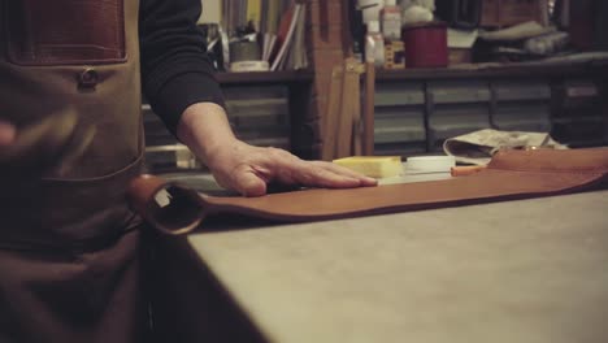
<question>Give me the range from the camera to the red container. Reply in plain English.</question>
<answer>That's 7.3 ft.</answer>
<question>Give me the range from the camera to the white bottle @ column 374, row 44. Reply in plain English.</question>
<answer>That's 7.3 ft.</answer>
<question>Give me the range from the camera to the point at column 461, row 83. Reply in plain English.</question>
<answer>That's 7.4 ft.</answer>
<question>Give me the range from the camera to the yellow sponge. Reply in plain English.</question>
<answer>That's 4.1 ft.</answer>
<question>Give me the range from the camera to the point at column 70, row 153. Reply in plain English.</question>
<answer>That's 3.5 ft.</answer>
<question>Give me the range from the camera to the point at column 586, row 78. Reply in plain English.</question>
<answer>That's 7.7 ft.</answer>
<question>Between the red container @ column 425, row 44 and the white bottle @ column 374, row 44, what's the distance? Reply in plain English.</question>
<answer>That's roughly 0.4 ft.</answer>
